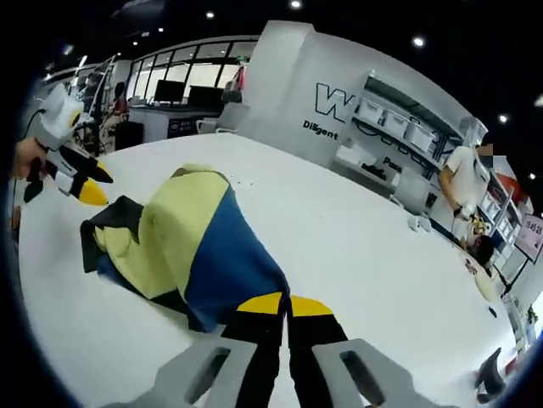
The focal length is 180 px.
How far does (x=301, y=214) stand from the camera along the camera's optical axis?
16.75 inches

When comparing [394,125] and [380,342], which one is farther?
[394,125]

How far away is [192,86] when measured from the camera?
268.1cm

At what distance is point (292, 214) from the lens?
1.348ft

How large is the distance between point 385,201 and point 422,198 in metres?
1.130

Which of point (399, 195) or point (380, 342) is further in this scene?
point (399, 195)

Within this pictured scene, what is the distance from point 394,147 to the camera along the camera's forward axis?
210.9 centimetres

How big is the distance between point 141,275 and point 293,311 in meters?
0.182

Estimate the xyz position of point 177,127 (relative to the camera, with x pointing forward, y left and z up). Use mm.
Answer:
(1718, 1261, 1040)

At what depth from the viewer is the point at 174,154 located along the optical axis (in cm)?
50.4

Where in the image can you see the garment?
(187, 239)

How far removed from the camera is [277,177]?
58.6cm

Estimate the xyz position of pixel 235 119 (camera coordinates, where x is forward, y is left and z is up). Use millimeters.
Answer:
(1924, 567, 1142)

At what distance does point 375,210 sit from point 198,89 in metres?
3.798

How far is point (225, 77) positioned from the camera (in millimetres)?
2693

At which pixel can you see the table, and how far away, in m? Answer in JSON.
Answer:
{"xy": [356, 255], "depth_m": 0.355}

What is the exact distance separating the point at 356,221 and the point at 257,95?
2.428 metres

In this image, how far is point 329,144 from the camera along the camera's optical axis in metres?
2.405

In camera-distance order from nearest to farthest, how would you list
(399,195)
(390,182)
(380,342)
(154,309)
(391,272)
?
1. (154,309)
2. (380,342)
3. (391,272)
4. (399,195)
5. (390,182)
